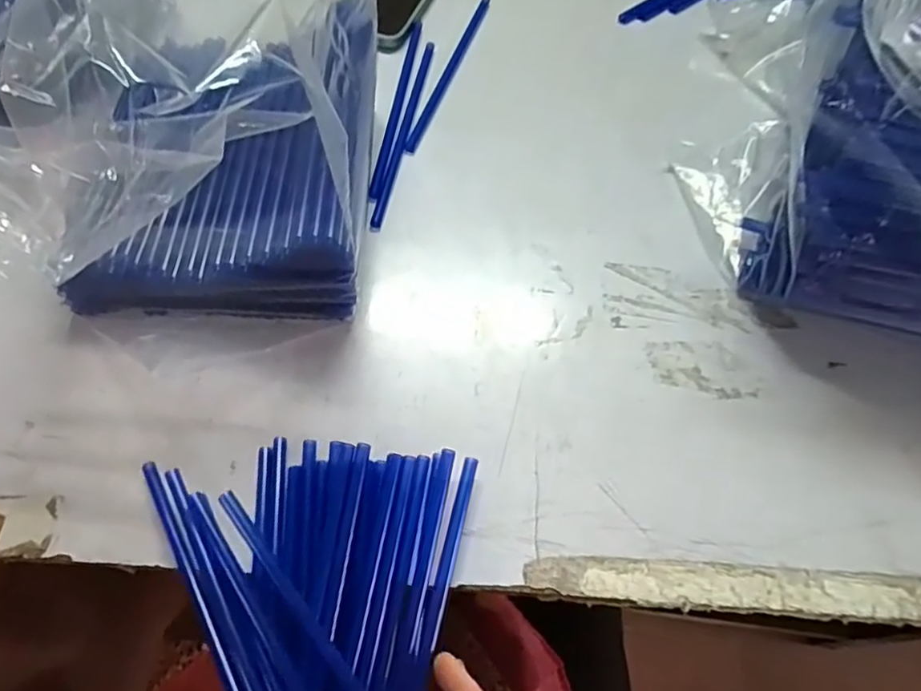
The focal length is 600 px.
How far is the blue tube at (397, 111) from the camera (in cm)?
52.5
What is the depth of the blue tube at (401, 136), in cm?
51.2
